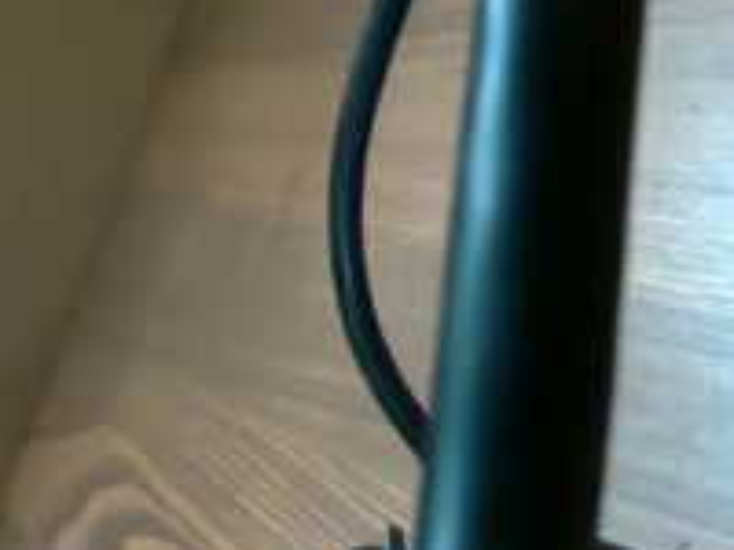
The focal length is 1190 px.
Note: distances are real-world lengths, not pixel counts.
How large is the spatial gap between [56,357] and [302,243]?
319mm

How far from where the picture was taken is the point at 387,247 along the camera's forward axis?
2.178 ft

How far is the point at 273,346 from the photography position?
2.379 ft

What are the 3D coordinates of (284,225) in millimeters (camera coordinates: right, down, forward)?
(-51, -32, 753)

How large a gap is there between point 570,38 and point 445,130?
60.1 centimetres

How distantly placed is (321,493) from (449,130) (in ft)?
0.680

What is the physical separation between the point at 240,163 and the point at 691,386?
427mm

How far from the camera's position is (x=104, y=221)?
969 millimetres

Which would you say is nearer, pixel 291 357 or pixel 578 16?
pixel 578 16

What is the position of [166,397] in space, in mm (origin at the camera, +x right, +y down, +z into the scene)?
(-131, 80, 807)

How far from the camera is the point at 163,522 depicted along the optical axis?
764 millimetres

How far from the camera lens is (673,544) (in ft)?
1.528

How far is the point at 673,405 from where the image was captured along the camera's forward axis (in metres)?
0.483

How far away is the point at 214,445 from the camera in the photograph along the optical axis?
74.3 cm

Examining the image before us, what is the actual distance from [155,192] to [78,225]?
8.8 cm

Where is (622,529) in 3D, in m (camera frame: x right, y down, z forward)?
(0.104, 0.102, 0.486)

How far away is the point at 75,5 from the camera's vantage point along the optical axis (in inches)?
36.58

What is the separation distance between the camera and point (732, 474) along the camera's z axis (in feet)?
1.485

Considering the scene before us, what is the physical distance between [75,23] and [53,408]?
299 millimetres
